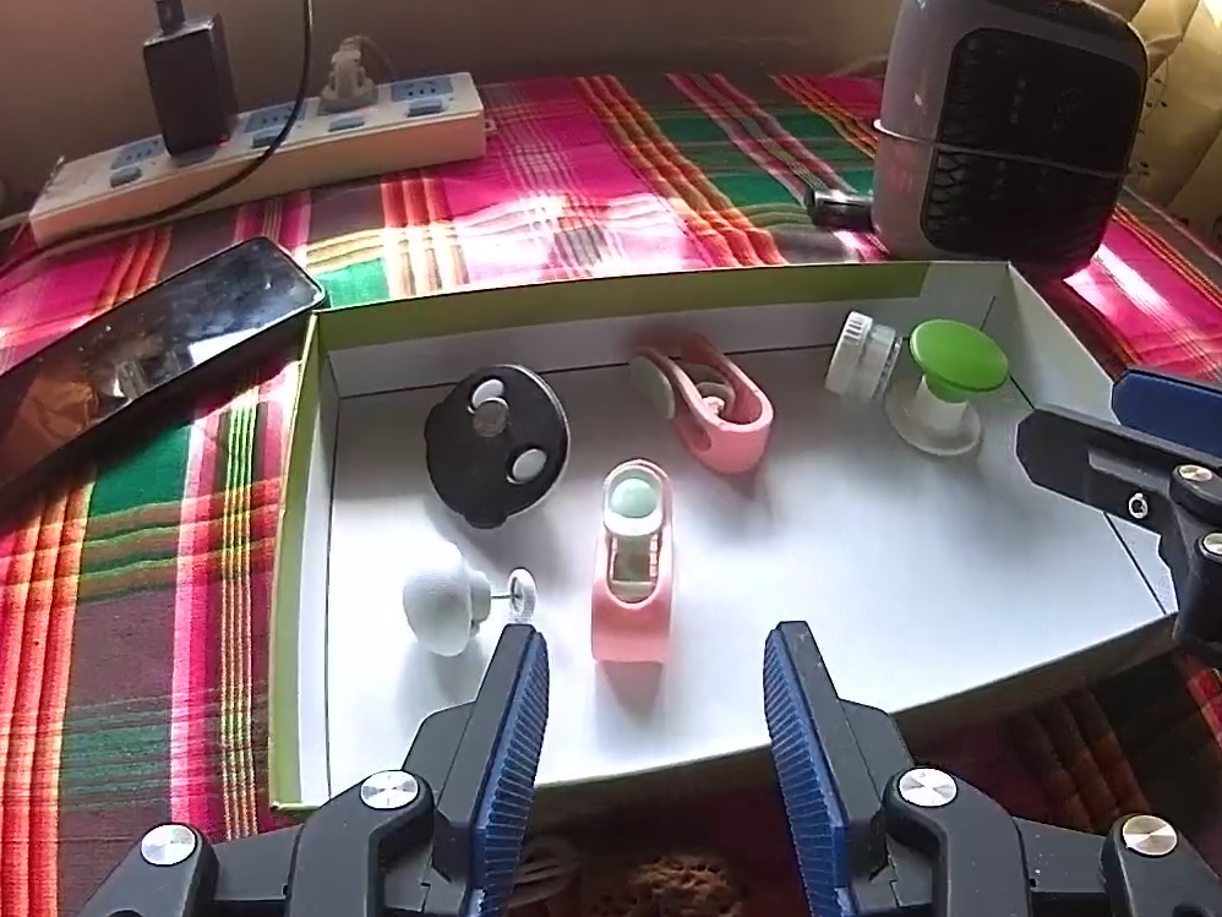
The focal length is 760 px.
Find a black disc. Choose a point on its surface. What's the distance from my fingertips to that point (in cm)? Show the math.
Where the fingertips would meet: at (651, 649), depth: about 13.1 cm
Black disc: at (500, 435), depth: about 19.7 cm
Forward = object depth - fingertip depth = 19.7 - 13.1 = 6.6 cm
Right of the fingertips: about -4.0 cm
Down from the fingertips: about -3.9 cm
Straight-line distance = sqrt(forward^2 + right^2 + down^2) = sqrt(6.6^2 + (-4.0)^2 + (-3.9)^2) = 8.6 cm
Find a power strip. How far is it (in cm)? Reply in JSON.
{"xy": [424, 120], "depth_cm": 33.5}
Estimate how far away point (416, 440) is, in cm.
21.8
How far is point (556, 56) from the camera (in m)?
0.48
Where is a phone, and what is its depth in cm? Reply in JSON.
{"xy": [234, 307], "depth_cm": 24.6}
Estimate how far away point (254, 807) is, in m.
0.14
